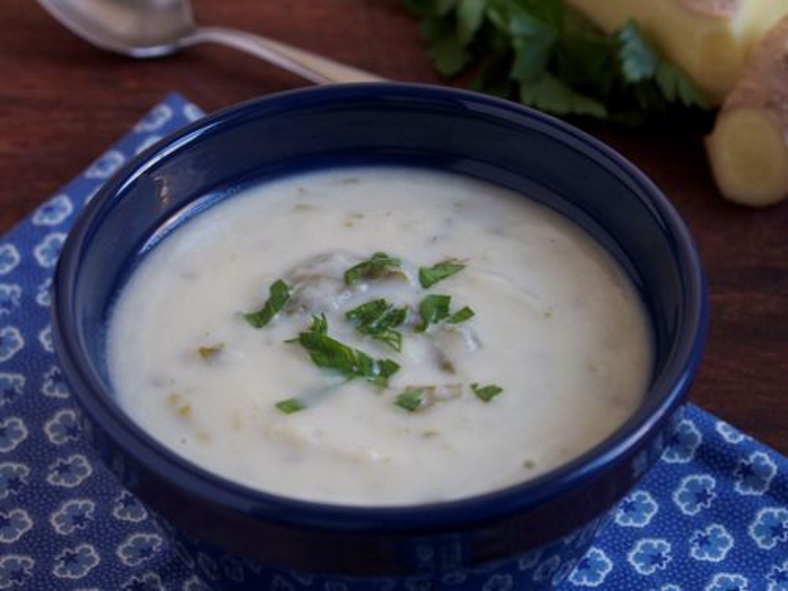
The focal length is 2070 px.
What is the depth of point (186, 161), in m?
0.542
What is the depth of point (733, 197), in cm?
67.6
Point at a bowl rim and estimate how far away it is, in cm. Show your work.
Location: (407, 512)
Edge pixels: (57, 338), (705, 333)
Size in pixels = sqrt((705 - 57)**2 + (338 - 333)**2) = 648 px
Actual size ~ 14.3 cm
Depth = focal length * actual size / size in pixels = 2070 * 14.3 / 648 = 45.7 cm
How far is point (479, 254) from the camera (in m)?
0.538
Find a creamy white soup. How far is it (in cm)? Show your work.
Location: (377, 338)
Edge pixels: (112, 338), (646, 338)
Size in pixels = 646 - 112 = 534 px
Actual size ~ 13.1 cm
Depth = focal length * actual size / size in pixels = 2070 * 13.1 / 534 = 50.8 cm
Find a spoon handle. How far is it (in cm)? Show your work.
Location: (282, 55)
Edge pixels: (188, 35), (383, 81)
Size in pixels = sqrt((383 - 188)**2 + (81 - 35)**2) = 200 px
Actual size ~ 7.0 cm
Depth = focal length * actual size / size in pixels = 2070 * 7.0 / 200 = 72.5 cm
